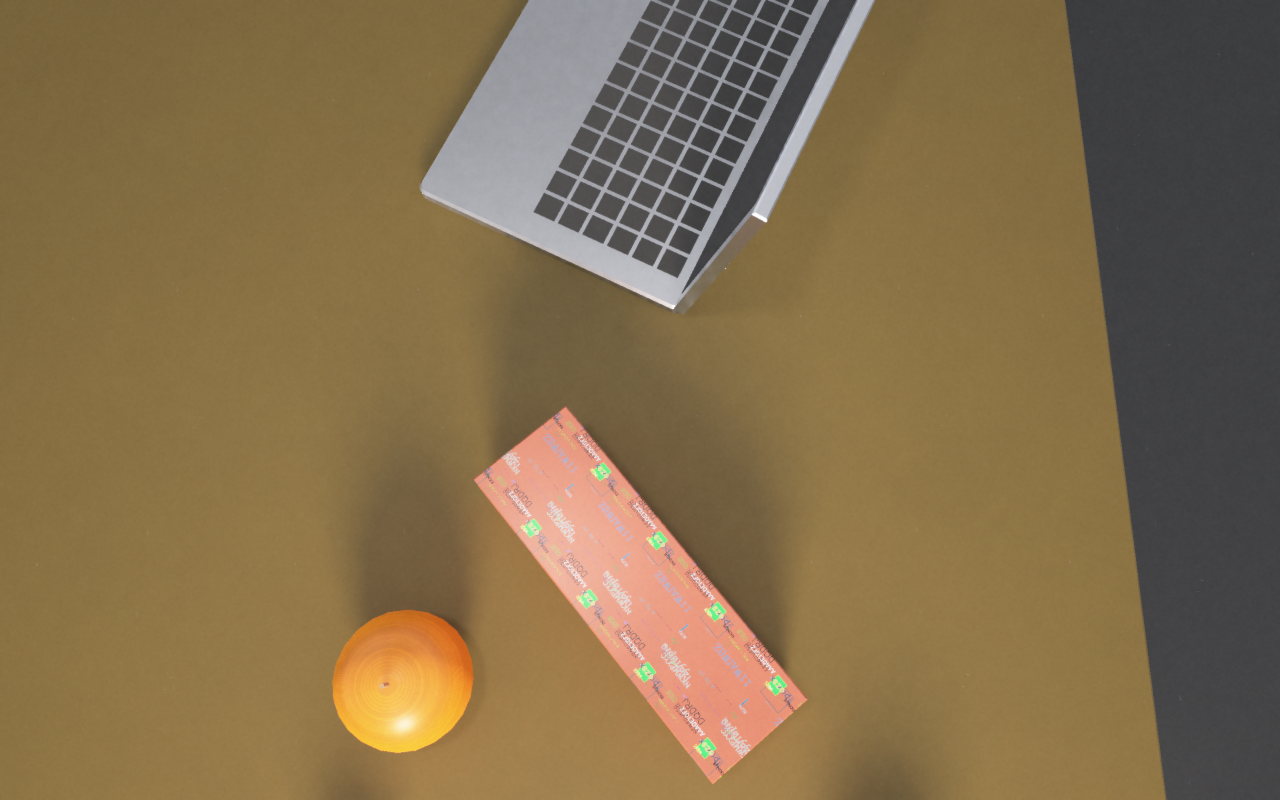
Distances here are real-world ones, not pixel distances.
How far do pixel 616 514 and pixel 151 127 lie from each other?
453mm

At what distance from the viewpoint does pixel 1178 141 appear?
163.4cm

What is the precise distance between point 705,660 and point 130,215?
503 millimetres

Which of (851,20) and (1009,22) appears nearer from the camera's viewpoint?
(851,20)

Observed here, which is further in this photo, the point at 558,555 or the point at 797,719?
the point at 797,719

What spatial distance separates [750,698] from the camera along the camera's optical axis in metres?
0.492

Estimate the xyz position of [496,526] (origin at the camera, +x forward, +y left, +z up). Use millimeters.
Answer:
(587, 94, -83)

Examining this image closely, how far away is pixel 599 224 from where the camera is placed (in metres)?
0.621

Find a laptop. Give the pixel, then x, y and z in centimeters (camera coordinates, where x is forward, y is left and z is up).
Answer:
(643,132), at (63.7, -0.2, 19.0)

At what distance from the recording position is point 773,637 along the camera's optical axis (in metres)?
0.571

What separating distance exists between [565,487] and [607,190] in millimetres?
226

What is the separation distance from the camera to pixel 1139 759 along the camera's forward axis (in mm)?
554

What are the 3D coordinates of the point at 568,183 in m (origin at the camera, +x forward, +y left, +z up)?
(0.628, 0.050, 0.152)

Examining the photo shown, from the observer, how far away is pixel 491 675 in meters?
0.566

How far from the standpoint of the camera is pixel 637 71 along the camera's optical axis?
0.649m

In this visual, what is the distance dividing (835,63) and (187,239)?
1.507ft

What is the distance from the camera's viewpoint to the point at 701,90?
644mm
